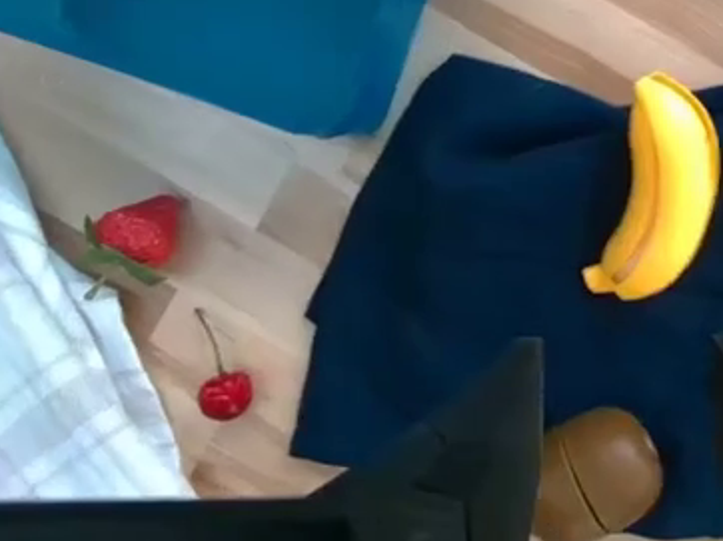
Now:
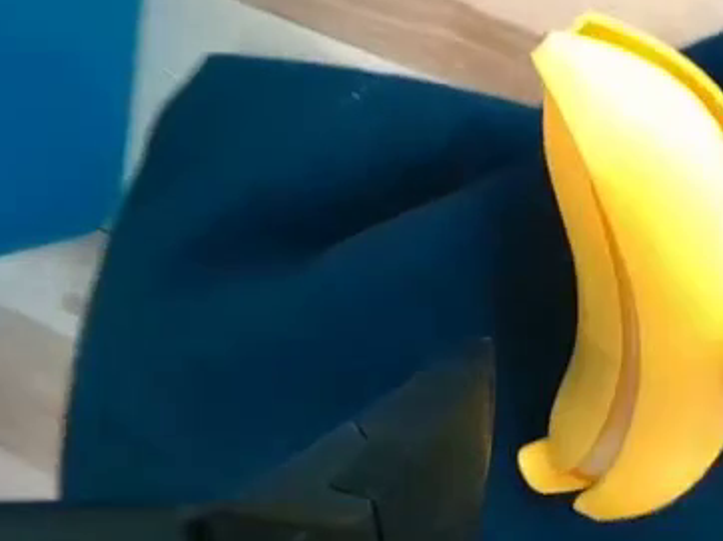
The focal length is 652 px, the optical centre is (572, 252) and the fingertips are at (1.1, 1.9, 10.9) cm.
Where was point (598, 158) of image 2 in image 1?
[660, 135]
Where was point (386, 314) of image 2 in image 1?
[535, 193]
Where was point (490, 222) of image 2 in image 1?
[591, 156]
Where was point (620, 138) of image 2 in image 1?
[668, 121]
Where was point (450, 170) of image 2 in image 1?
[579, 129]
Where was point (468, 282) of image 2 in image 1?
[576, 183]
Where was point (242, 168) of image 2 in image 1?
[472, 113]
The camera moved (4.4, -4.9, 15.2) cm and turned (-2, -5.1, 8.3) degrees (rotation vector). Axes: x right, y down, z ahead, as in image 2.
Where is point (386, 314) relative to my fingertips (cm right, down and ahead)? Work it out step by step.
Match in image 1: (535, 193)
Lens distortion: small
Without the rotation = (535, 193) rotated by (2, 5.1, -8.3) degrees = (583, 172)
Parallax in x = 583 - 386 = 197 px
Pixels from centre = 583 - 572 = 11 px
Depth = (focal length * move right - pixels from centre * move ahead) / parallax = (652 * 4.4 - 11 * 15.2) / 197 = (2868.8 - 167.2) / 197 = 2701.6 / 197 = 13.7 cm
Right of the camera = (x - centre x) * depth / focal length = (386 - 572) * 13.7 / 652 = -3.9 cm
Down from the camera = (y - centre y) * depth / focal length = (314 - 252) * 13.7 / 652 = 1.3 cm
Offset = (right, down, depth) - fingertips = (-3.9, 1.3, 13.7) - (1.1, 1.9, 10.9) = (-5.0, -0.6, 2.8) cm
Would the fingertips close on that exact spot? no
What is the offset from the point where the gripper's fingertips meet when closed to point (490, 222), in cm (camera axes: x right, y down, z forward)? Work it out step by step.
Match in image 1: (591, 156)
Lens distortion: small
Without the rotation = (591, 156) rotated by (2, 5.1, -8.3) degrees = (634, 126)
Parallax in x = 634 - 490 = 144 px
Pixels from centre = 634 - 572 = 62 px
Depth = (focal length * move right - pixels from centre * move ahead) / parallax = (652 * 4.4 - 62 * 15.2) / 144 = (2868.8 - 942.4) / 144 = 1926.4 / 144 = 13.4 cm
Right of the camera = (x - centre x) * depth / focal length = (490 - 572) * 13.4 / 652 = -1.7 cm
Down from the camera = (y - centre y) * depth / focal length = (222 - 252) * 13.4 / 652 = -0.6 cm
Offset = (right, down, depth) - fingertips = (-1.7, -0.6, 13.4) - (1.1, 1.9, 10.9) = (-2.8, -2.5, 2.5) cm
Would the fingertips close on that exact spot? no
